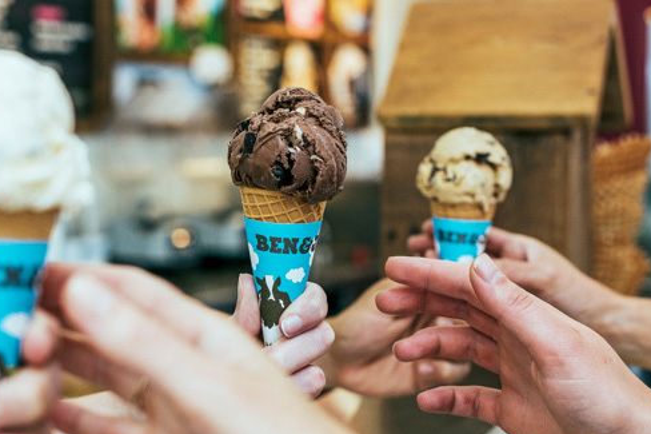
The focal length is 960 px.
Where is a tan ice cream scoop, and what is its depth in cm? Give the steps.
Position in the image: (466, 171)
Endpoints: (416, 172), (510, 170)
Apparent size = sqrt((510 - 416)^2 + (172 - 170)^2) = 94 px
Physical size: about 6.6 cm
Depth = focal length * physical size / apparent size = 960 * 6.6 / 94 = 67.4 cm
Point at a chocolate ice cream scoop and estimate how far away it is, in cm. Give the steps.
Position in the image: (291, 147)
Endpoints: (228, 146), (346, 148)
Apparent size = sqrt((346 - 228)^2 + (148 - 146)^2) = 118 px
Physical size: about 6.5 cm
Depth = focal length * physical size / apparent size = 960 * 6.5 / 118 = 52.9 cm
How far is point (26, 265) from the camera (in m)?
0.408
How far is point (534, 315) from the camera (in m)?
0.544
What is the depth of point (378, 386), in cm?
73.1
